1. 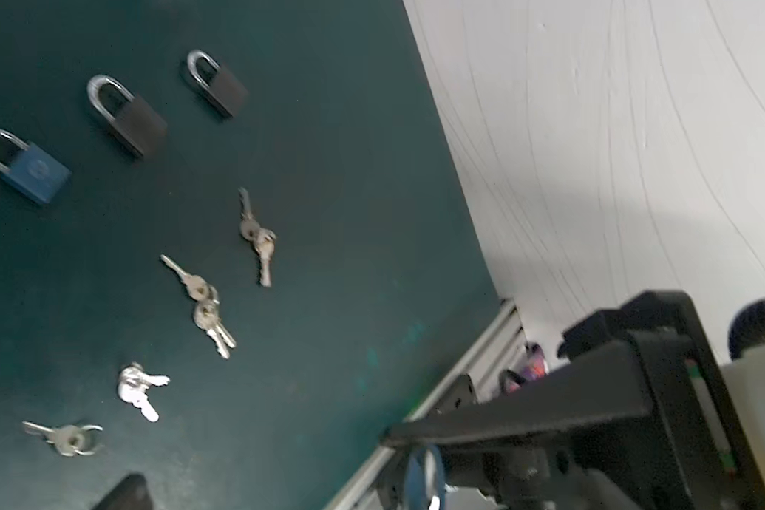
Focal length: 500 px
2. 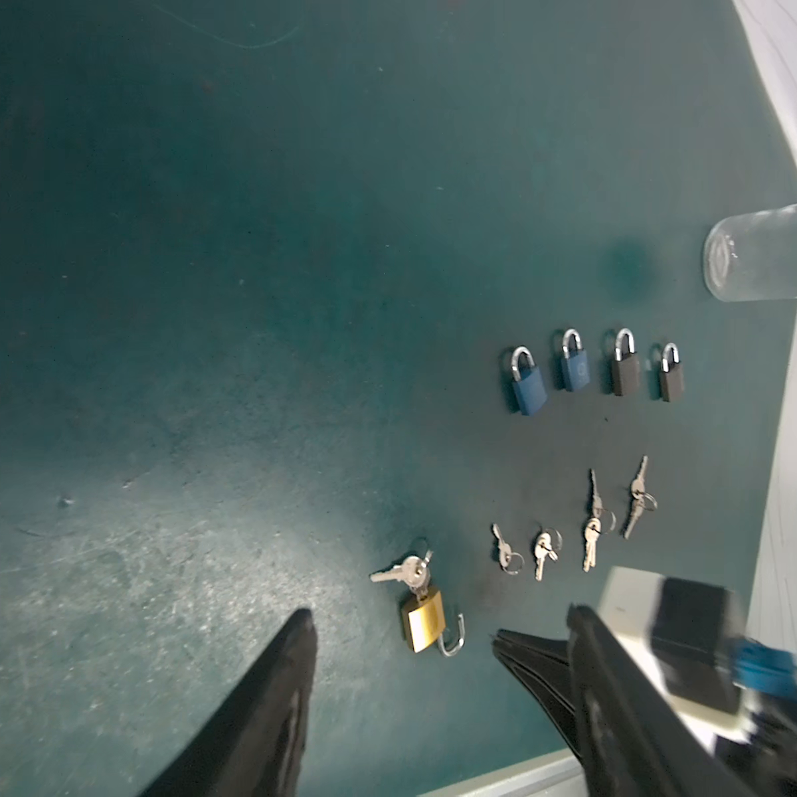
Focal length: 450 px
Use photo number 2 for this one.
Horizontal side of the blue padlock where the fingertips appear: left
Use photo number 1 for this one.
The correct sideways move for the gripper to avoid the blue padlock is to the right.
